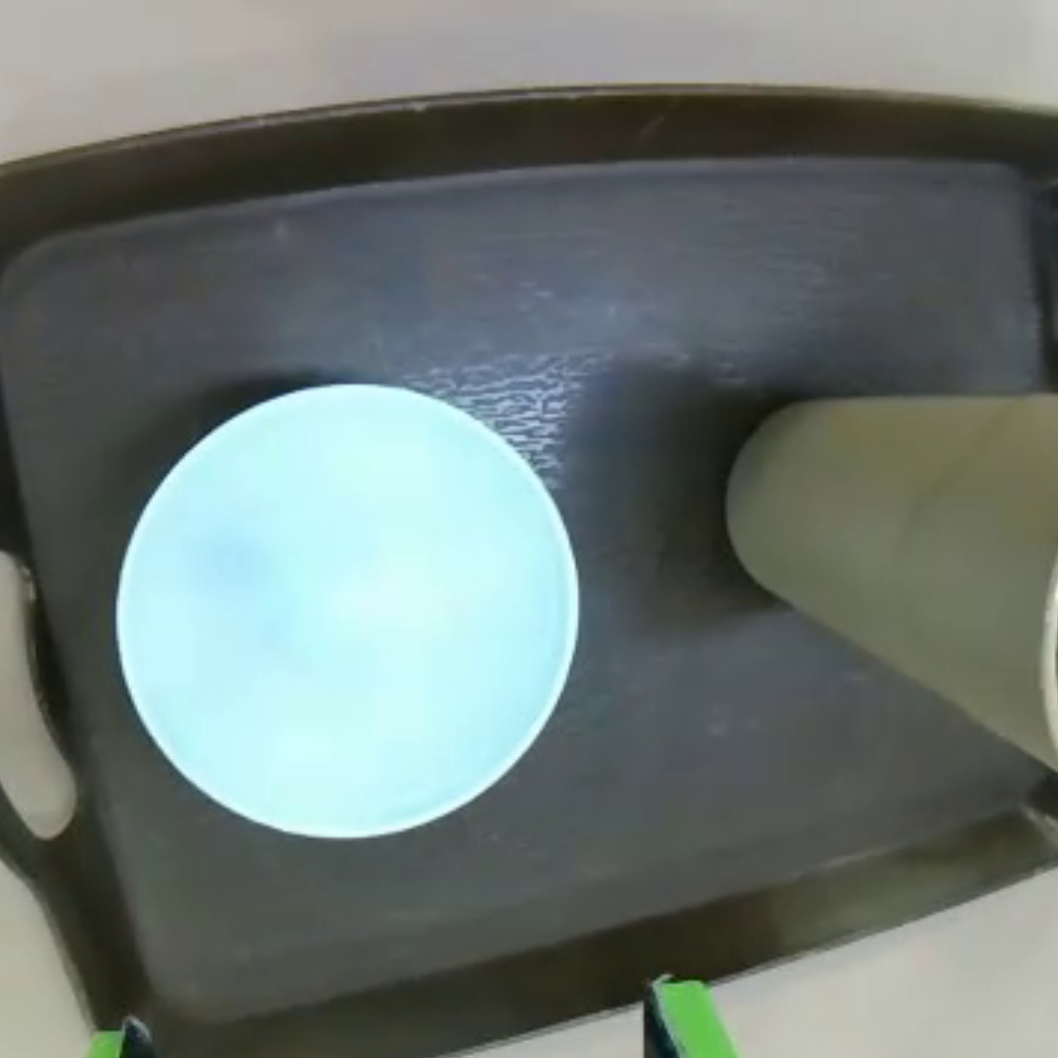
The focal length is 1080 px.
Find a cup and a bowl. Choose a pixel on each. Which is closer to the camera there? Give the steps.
Cup: pixel (1029, 597), depth ≈ 18.4 cm
Bowl: pixel (350, 606), depth ≈ 26.9 cm
Compare the depths: 18.4 < 26.9
Answer: cup
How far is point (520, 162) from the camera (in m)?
0.29
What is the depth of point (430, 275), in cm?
29.4
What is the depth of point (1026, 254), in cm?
34.0
